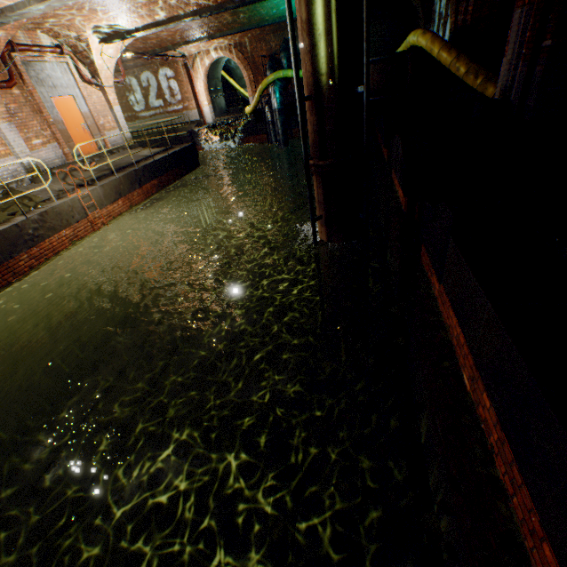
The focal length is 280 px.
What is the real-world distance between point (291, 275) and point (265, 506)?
344 inches

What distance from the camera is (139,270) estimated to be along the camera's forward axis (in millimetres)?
11673

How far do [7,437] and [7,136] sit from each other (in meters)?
8.95

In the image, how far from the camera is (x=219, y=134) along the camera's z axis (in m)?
20.5

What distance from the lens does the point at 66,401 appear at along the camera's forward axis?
8199 mm

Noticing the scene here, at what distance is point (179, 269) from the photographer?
44.7 feet

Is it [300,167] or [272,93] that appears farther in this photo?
[300,167]

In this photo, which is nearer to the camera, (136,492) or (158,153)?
(136,492)

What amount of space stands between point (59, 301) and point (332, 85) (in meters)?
9.24

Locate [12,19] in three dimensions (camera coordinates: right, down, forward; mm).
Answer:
(-6992, -6806, 7328)

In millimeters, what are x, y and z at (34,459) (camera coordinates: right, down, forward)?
(-6198, 4376, 7059)

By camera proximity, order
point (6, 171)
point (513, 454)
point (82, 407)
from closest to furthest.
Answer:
point (513, 454) → point (82, 407) → point (6, 171)

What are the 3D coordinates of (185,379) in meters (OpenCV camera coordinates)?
(-3.15, 3.05, 9.10)

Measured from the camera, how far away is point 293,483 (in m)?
6.13

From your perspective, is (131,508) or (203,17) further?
(203,17)

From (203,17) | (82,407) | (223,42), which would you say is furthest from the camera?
(223,42)

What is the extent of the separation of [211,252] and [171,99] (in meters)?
14.1

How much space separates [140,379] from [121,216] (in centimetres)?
602

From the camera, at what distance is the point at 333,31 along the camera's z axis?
418 cm

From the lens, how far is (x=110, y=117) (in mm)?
13127

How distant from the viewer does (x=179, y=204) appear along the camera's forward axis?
1442cm

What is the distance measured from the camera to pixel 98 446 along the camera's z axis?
293 inches

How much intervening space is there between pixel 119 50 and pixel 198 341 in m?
13.2
